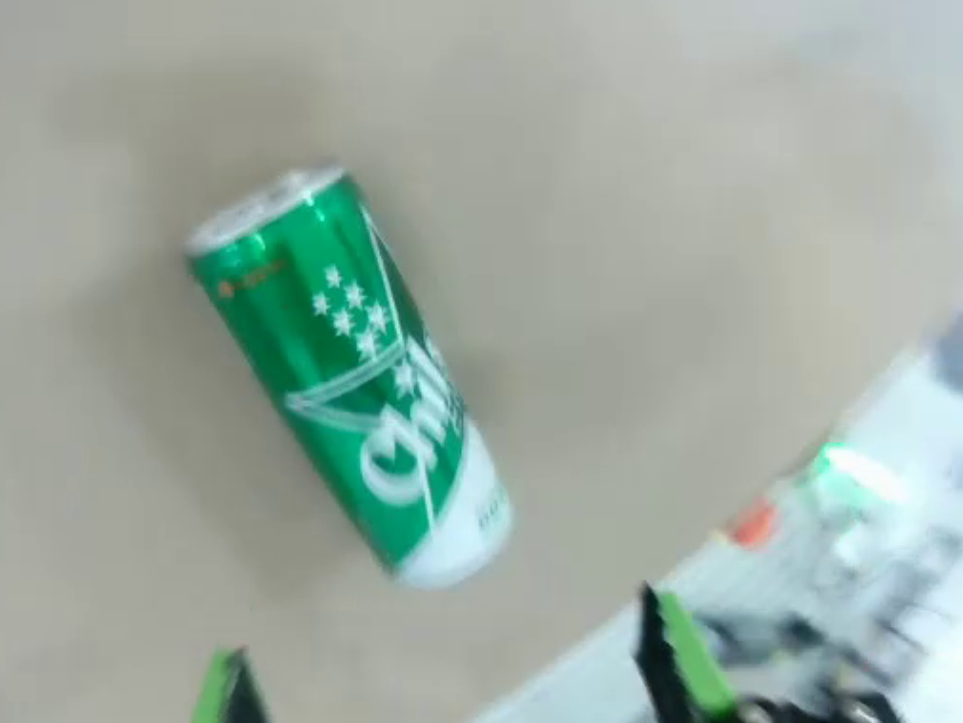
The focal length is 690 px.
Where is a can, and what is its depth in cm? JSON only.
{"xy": [349, 371], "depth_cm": 18.6}
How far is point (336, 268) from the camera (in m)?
0.174
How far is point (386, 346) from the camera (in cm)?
18.7
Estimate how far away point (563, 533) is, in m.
0.304
